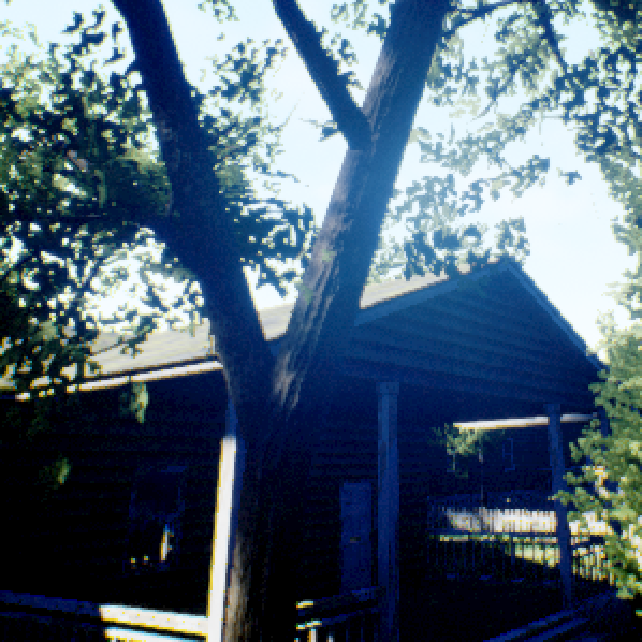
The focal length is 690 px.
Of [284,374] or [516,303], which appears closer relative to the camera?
[284,374]

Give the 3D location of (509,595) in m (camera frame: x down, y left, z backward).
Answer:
(5.42, -3.91, -14.61)

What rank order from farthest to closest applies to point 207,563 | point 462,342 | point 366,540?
point 366,540, point 207,563, point 462,342

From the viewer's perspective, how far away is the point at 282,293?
312cm

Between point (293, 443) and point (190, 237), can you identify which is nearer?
point (293, 443)

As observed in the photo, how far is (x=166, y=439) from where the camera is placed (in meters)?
13.0

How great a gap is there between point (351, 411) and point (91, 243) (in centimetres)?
1086

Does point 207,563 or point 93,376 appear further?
point 207,563

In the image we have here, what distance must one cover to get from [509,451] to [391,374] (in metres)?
28.1

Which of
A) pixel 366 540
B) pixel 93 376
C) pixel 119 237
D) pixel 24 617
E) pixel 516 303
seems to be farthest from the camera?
pixel 366 540

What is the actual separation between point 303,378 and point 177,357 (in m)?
6.00

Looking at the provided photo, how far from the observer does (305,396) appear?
217 cm

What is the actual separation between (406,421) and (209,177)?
15.3 meters

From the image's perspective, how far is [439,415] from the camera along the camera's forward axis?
15.4 meters

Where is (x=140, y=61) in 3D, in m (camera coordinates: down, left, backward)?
(-0.92, 0.62, -2.42)

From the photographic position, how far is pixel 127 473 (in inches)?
490

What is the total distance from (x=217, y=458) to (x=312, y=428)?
1182 centimetres

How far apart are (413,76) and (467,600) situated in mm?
14003

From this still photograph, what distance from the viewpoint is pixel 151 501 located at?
2424cm

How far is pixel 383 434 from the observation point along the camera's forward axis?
9483mm

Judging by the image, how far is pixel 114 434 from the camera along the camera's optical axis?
1234 cm

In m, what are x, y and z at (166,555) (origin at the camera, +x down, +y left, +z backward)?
(7.04, 4.55, -24.45)

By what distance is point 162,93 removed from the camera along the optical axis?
2376 mm
